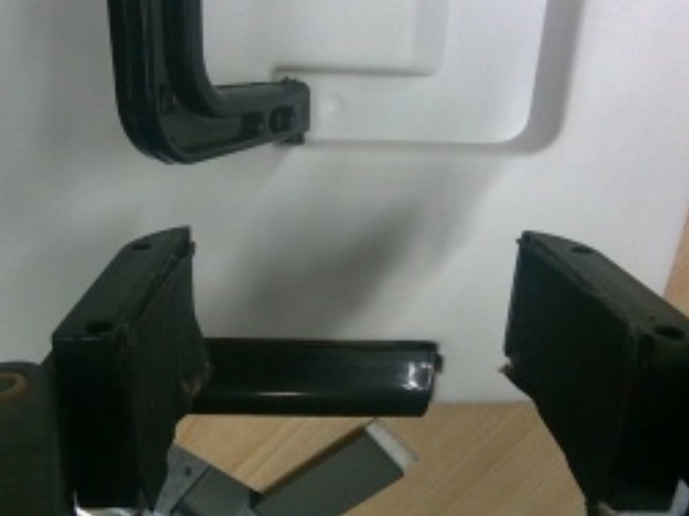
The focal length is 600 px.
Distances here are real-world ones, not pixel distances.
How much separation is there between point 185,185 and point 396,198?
0.04 meters

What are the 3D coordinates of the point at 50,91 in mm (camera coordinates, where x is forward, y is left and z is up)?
(114, 59, 33)

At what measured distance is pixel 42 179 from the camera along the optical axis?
12.0 centimetres

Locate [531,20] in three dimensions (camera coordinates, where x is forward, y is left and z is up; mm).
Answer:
(122, -37, 48)

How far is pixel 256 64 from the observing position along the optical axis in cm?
11.6

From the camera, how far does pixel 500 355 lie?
14.4 cm

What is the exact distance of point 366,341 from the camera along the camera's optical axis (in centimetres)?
13.9

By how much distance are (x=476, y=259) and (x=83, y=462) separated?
3.62 inches

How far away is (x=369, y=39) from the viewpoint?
0.388 feet

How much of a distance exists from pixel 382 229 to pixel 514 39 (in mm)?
47

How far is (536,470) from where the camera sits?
189mm

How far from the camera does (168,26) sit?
79mm

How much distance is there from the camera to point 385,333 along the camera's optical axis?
0.14m

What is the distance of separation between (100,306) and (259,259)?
58 mm

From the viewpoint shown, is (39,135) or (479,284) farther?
(479,284)

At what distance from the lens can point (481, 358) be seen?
14.4 centimetres

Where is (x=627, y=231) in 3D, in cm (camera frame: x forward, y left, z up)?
(13.6, -6.2, 0.6)

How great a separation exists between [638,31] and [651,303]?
67 mm

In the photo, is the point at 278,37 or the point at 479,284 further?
the point at 479,284
